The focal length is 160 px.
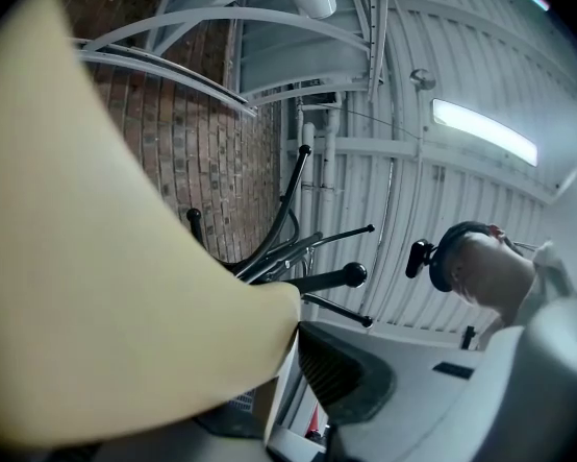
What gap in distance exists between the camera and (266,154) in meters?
1.092

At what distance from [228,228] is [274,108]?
3.335 ft

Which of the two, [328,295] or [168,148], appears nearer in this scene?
[168,148]

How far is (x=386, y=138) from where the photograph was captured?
4.134ft

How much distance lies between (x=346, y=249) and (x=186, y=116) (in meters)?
1.696

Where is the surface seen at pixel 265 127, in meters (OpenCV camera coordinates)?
(-0.159, -0.740, 1.025)

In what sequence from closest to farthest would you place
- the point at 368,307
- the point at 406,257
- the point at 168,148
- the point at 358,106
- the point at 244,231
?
the point at 168,148, the point at 244,231, the point at 358,106, the point at 406,257, the point at 368,307

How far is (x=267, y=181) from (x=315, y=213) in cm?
48.2

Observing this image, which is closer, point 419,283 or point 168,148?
point 168,148

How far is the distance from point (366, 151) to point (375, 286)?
140.1 centimetres

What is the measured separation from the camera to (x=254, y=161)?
0.977 meters

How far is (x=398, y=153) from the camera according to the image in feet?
3.681

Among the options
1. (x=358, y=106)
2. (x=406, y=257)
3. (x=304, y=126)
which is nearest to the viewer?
(x=304, y=126)

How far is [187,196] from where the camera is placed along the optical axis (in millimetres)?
571

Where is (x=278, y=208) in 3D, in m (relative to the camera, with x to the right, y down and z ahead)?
(-0.087, -0.204, 1.395)

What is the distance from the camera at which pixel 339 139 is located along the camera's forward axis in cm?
124.9

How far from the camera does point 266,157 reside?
109.7cm

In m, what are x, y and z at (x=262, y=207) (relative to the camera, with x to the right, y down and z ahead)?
(-0.187, -0.178, 1.152)

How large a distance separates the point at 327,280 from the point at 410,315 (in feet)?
7.384

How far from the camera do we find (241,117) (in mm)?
784

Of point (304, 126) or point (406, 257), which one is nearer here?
point (304, 126)

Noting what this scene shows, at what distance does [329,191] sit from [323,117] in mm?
743

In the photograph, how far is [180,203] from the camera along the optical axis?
545 mm
